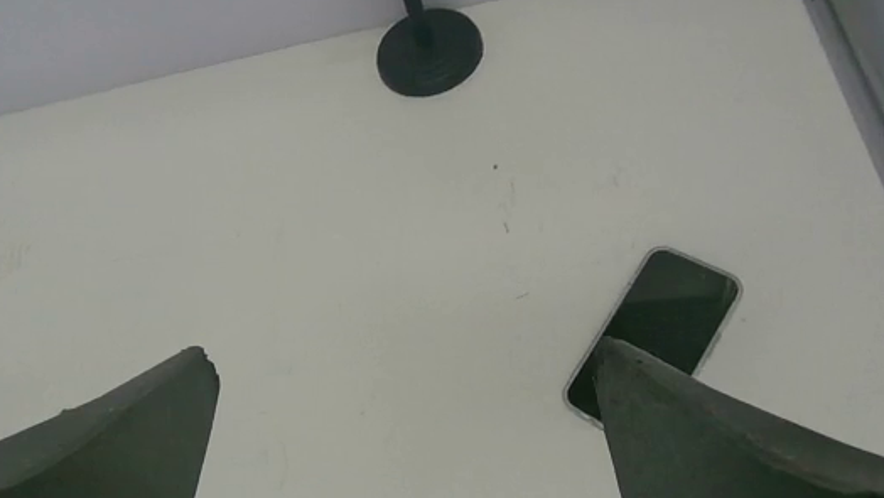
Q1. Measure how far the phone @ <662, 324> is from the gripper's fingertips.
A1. Distance is 381 millimetres.

